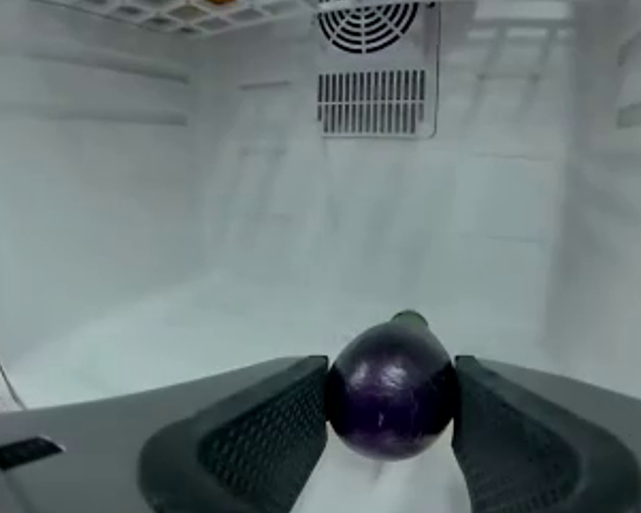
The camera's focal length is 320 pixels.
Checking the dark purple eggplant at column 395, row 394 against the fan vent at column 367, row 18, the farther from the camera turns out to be the fan vent.
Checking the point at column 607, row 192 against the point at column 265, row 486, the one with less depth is the point at column 265, row 486.
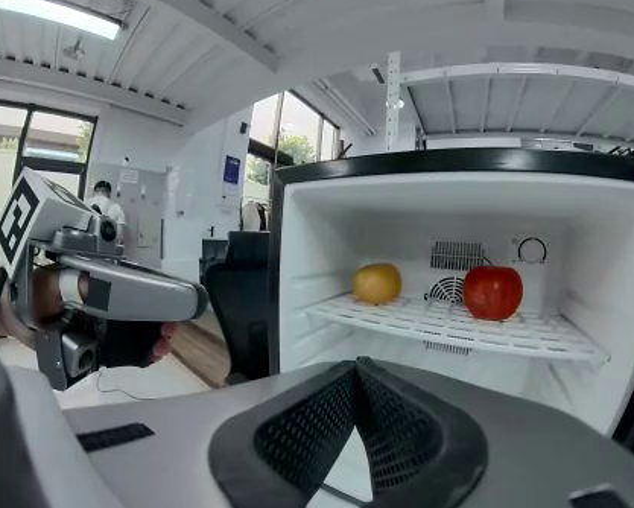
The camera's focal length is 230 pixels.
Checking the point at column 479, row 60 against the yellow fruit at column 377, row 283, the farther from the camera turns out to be the point at column 479, row 60.
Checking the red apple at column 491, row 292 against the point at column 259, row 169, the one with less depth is the red apple at column 491, row 292.
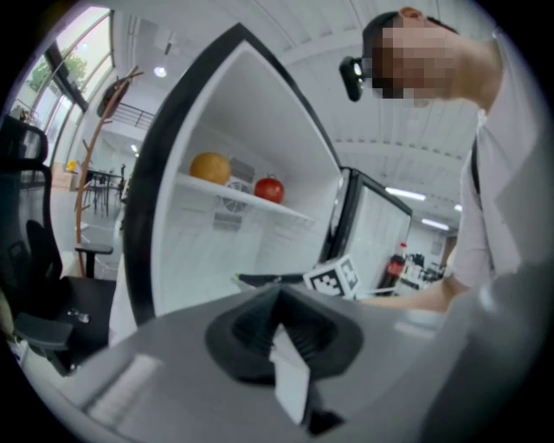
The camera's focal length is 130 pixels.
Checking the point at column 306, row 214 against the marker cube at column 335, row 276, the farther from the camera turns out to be the point at column 306, row 214.
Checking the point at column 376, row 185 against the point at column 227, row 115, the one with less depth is the point at column 227, row 115.
